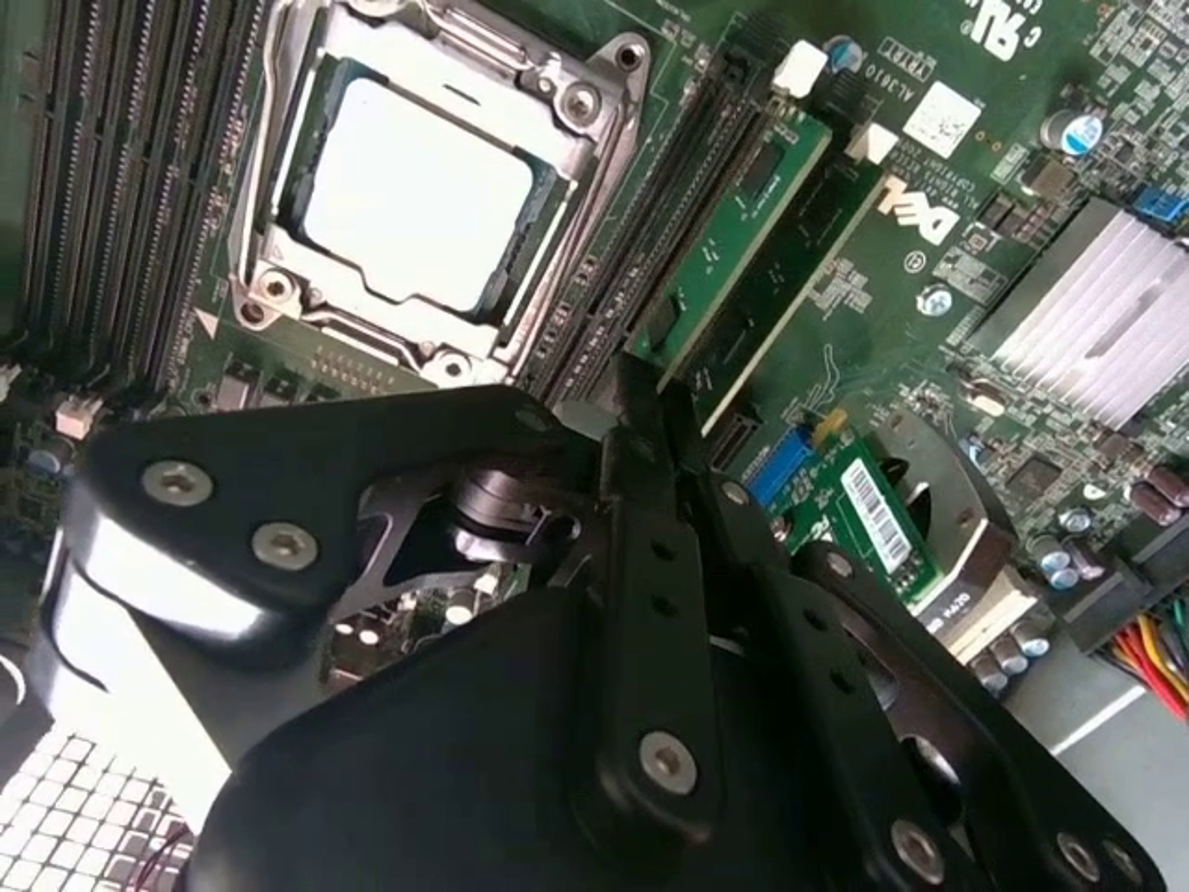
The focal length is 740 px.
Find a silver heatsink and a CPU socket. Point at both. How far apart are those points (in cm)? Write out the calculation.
Silver heatsink: pixel (1091, 329), depth: about 17.2 cm
CPU socket: pixel (439, 162), depth: about 16.0 cm
Offset across the image: about 15.5 cm
Depth offset = 17.2 - 16.0 = 1.2 cm
Distance = sqrt(offset across the image^2 + depth offset^2) = sqrt(15.5^2 + 1.2^2) = 15.5 cm
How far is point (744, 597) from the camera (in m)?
0.104
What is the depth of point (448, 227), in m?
0.167
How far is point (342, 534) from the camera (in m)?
0.078
